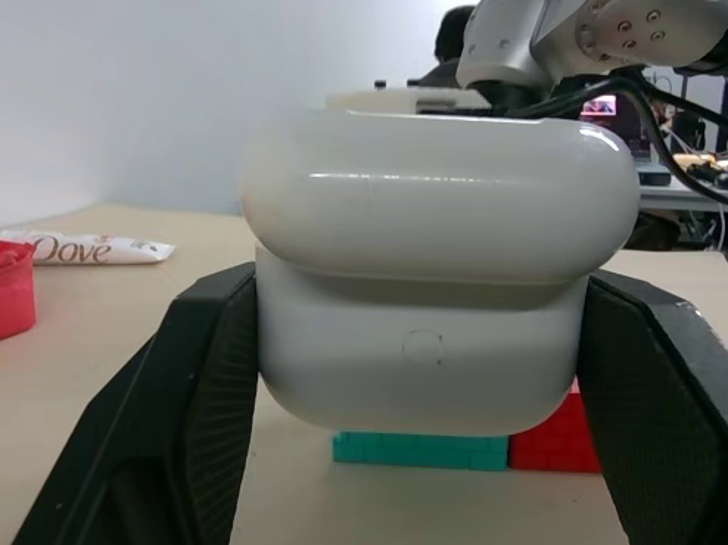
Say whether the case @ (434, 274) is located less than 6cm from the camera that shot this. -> No
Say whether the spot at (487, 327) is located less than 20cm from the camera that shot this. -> Yes
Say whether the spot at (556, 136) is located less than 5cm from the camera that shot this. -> No
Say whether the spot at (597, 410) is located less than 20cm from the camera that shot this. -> Yes
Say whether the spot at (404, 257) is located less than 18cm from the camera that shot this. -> Yes
